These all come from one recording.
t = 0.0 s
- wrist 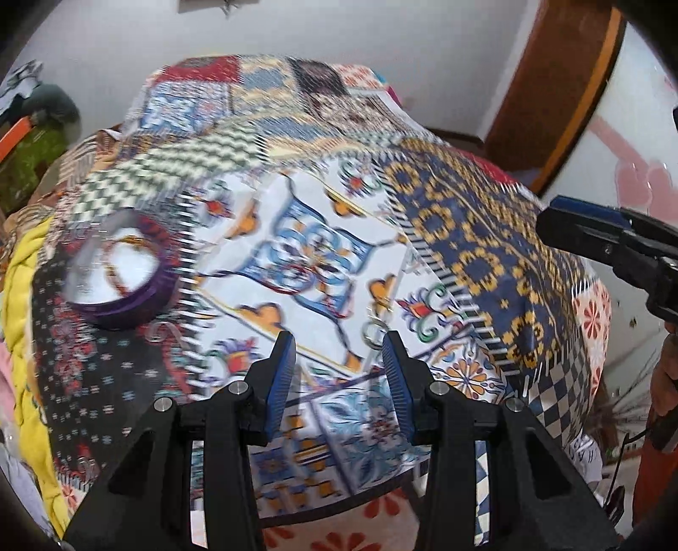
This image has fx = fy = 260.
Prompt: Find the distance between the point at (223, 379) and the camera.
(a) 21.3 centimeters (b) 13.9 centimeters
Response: b

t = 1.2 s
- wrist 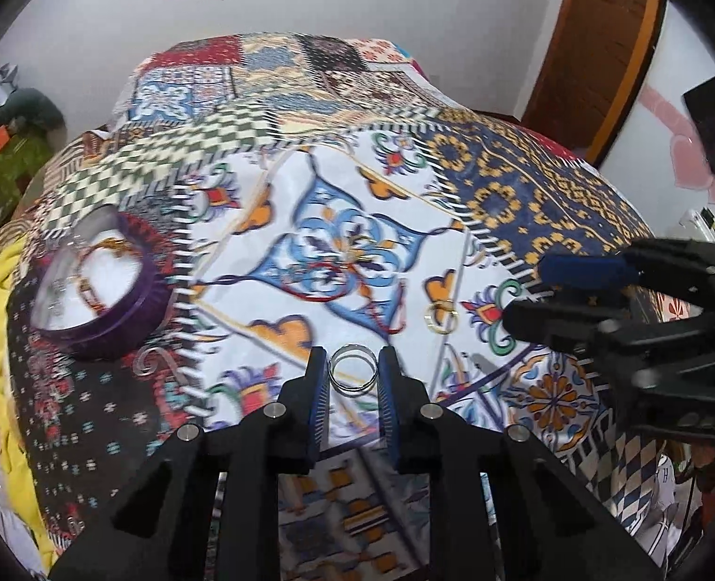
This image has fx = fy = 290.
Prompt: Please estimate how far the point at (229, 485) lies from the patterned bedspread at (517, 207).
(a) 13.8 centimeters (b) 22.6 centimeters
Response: b

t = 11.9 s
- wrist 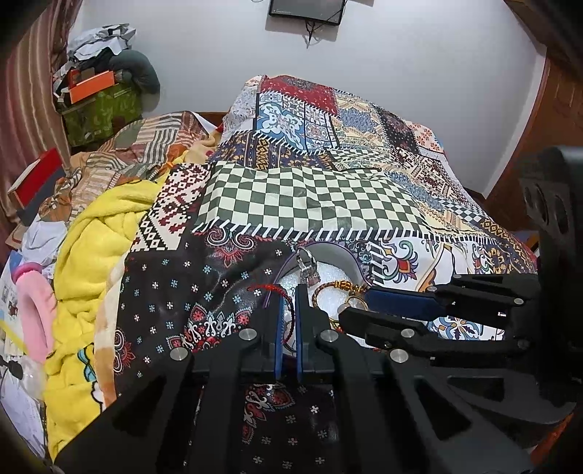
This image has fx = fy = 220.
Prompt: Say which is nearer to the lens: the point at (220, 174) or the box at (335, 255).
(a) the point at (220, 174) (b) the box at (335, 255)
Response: b

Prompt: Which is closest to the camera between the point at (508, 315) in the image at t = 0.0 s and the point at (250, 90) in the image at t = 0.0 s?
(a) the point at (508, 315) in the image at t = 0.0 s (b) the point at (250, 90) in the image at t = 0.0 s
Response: a

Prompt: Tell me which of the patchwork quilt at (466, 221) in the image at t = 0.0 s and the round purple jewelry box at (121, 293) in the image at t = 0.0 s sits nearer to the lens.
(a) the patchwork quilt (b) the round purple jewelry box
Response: b

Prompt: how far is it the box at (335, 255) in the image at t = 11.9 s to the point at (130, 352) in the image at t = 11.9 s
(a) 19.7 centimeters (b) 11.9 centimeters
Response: a

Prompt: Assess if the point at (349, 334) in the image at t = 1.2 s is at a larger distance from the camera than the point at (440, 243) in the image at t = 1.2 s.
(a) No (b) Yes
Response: a

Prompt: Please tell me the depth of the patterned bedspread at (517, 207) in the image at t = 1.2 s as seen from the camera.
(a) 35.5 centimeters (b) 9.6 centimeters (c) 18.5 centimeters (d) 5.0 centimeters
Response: c

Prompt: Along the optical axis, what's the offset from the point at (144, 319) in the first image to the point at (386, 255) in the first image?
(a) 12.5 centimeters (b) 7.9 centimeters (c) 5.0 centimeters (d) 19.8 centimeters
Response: b

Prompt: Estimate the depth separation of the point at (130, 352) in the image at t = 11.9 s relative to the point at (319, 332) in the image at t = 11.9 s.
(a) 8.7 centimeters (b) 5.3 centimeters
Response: b

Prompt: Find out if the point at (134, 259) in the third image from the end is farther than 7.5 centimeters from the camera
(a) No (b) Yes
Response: b

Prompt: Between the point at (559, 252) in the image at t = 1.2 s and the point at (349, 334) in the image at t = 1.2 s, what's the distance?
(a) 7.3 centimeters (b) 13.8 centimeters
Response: b

